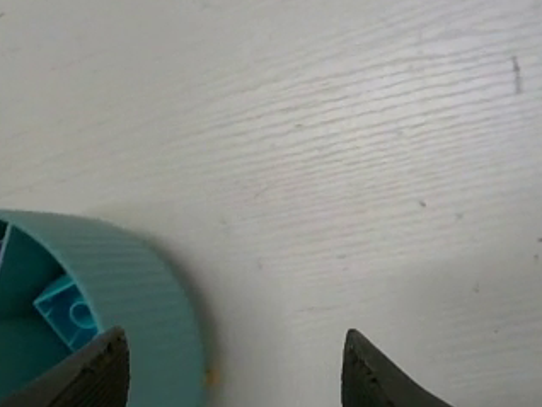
<question>distance from camera to the point at (x=525, y=295)? Roughly is fine.</question>
<answer>approximately 28 centimeters</answer>
<question>Compare the depth of the point at (x=79, y=183) and the point at (x=527, y=240). Which is farther?</question>
<answer>the point at (x=79, y=183)</answer>
<question>What's the as-the-crow-flies distance from the point at (x=518, y=135) to the point at (x=79, y=183)? Roughly is fine.</question>
<answer>approximately 22 centimeters</answer>
<question>In this image, which is closer: the point at (x=430, y=101) or the point at (x=369, y=355)?</question>
<answer>the point at (x=369, y=355)</answer>
<question>Quick one: depth of the point at (x=518, y=135)? Roughly is fine.</question>
<answer>approximately 28 centimeters</answer>
<question>Is the point at (x=479, y=315) out past 40 centimeters from the camera? Answer yes or no.</question>
<answer>no</answer>
